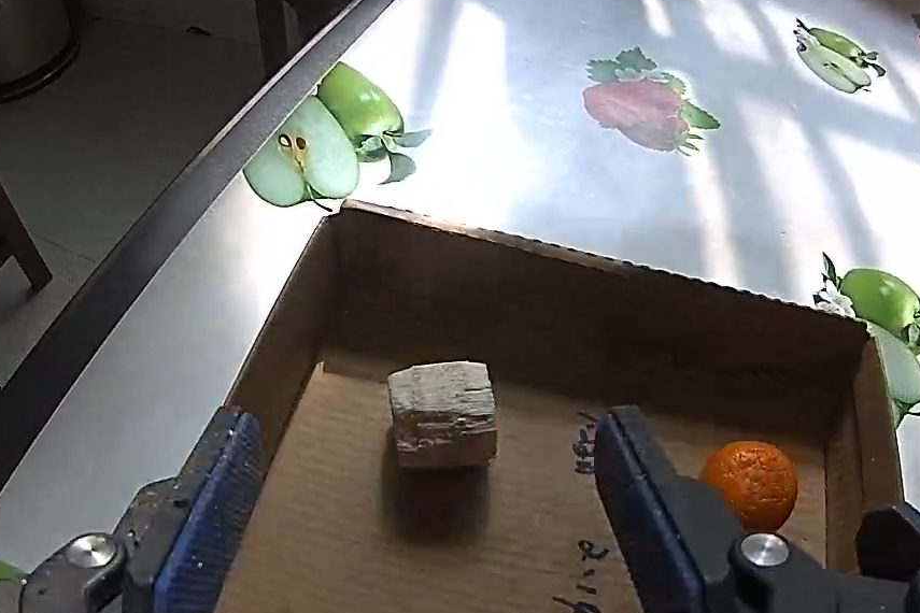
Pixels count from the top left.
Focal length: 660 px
**Question:** What vertical direction in the picture is the pale beige block at 440,418 from the shallow cardboard box at 594,273, up or down?
**Answer:** Down

**Question:** To bring the shallow cardboard box at 594,273 to the pale beige block at 440,418, is the motion to the right or to the left in the image?
**Answer:** Left

**Question:** Consider the orange mandarin. Is the pale beige block at 440,418 to its right or its left in the image?
**Answer:** Left

**Question:** Would you say the pale beige block at 440,418 is wider than 1cm? Write 1 for yes and 0 for no.
**Answer:** 1

